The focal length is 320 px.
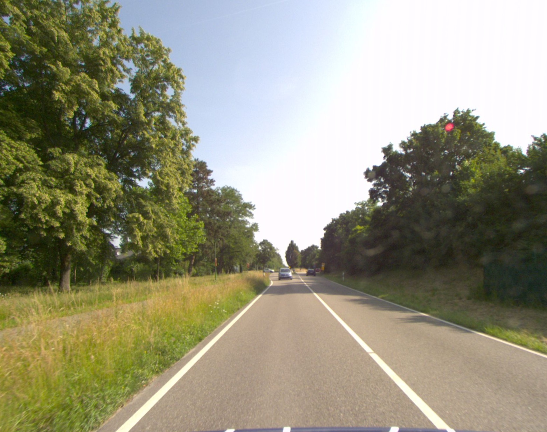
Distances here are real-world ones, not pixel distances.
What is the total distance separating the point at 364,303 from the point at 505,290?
17.5ft

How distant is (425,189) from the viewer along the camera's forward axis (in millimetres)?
24299

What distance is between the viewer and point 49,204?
1615cm

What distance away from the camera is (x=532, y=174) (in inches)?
557

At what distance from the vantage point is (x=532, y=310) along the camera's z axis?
8865 mm

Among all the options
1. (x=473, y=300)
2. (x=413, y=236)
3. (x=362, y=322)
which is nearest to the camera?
(x=362, y=322)

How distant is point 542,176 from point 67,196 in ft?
72.0

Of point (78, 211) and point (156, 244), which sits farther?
point (156, 244)

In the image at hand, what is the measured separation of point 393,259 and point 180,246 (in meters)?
21.5

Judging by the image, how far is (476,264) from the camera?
16.8 metres

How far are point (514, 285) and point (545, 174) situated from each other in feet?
21.8

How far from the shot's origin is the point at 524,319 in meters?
8.57

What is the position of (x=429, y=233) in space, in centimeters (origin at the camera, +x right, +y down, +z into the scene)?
(1053, 122, 2103)

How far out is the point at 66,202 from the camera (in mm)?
16117

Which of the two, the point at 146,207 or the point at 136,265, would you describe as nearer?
the point at 146,207

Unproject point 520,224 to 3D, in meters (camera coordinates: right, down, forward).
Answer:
(12.14, 0.47, 15.20)

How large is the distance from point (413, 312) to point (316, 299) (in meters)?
5.26

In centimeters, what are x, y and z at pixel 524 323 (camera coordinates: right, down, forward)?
(681, 288, 796)

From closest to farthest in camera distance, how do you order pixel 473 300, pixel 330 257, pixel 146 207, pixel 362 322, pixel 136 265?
pixel 362 322, pixel 473 300, pixel 146 207, pixel 136 265, pixel 330 257

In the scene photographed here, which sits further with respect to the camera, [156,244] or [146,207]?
[146,207]

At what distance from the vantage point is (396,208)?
31680 millimetres

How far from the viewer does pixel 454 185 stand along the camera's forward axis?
859 inches

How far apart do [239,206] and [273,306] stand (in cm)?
5379
